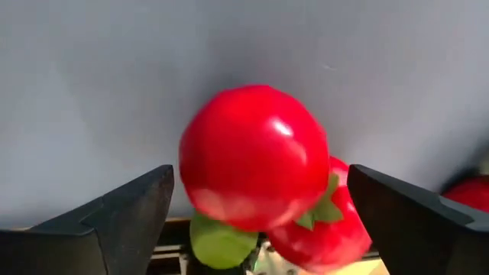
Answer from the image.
State whether the gripper appears to the left or right of the lime at x=218, y=244 in the photo. Return JSON. Answer: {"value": "right"}
Toward the lime at x=218, y=244, does the tomato at x=256, y=156 need to move up or down in the image? Return JSON. Answer: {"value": "down"}
hey, quick one: if someone slid the tomato at x=256, y=156 over to the lime at x=218, y=244, would it be getting closer to the camera or farther from it? Return JSON. Answer: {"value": "farther"}
